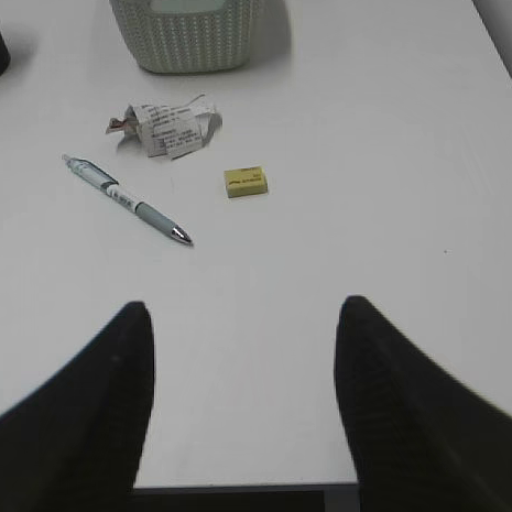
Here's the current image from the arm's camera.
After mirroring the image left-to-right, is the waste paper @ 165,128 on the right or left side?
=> Right
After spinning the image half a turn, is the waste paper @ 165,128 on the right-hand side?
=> Yes
